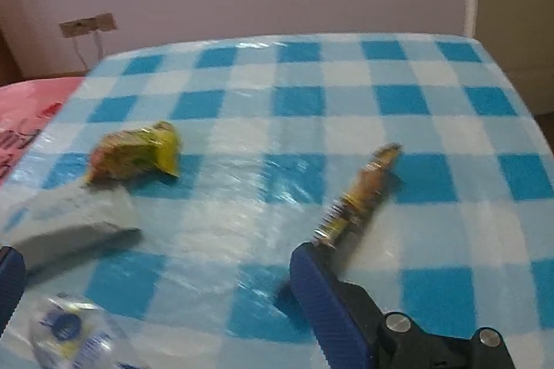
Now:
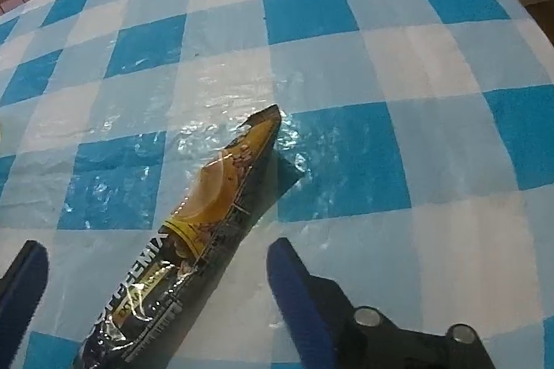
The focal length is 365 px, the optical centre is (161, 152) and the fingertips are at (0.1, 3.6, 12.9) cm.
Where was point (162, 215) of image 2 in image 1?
[331, 196]
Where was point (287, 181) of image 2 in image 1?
[397, 184]
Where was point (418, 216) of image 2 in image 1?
[463, 206]
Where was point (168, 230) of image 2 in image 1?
[345, 201]
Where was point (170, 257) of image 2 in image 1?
[347, 215]
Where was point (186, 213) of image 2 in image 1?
[353, 193]
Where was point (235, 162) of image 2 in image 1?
[377, 169]
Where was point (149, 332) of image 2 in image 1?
[337, 255]
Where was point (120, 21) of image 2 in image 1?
[272, 80]
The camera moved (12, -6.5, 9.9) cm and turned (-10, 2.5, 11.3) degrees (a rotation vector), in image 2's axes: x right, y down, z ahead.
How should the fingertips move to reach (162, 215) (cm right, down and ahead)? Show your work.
In image 1: (331, 196)
Lens distortion: too large to triangulate
Depth by eye ≈ 16.6 cm
Right of the camera = (x - centre x) * depth / focal length = (162 - 161) * 16.6 / 365 = 0.0 cm
Down from the camera = (y - centre y) * depth / focal length = (215 - 152) * 16.6 / 365 = 2.9 cm
From the fingertips = (right, down, depth) - fingertips = (0.0, 2.9, 16.6) - (0.1, 3.6, 12.9) = (-0.1, -0.7, 3.7) cm
Would the fingertips close on that exact spot? no
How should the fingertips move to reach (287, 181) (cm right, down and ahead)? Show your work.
In image 1: (397, 184)
Lens distortion: significant, but it mostly cancels in the depth
Without the rotation = (397, 184) rotated by (10, -2.5, -11.3) degrees = (373, 76)
Shift in y = 76 - 181 = -105 px
Pixels from centre = 76 - 152 = -76 px
Depth = (focal length * move down - pixels from centre * move ahead) / shift = (365 * (-6.5) - (-76) * 9.9) / (-105) = (-2372.5 - (-752.4)) / (-105) = -1620.1 / (-105) = 15.4 cm
Right of the camera ≈ 5.5 cm
Down from the camera ≈ 1.3 cm
From the fingertips = (right, down, depth) - fingertips = (5.5, 1.3, 15.4) - (0.1, 3.6, 12.9) = (5.4, -2.3, 2.5) cm
Would the fingertips close on that exact spot? no
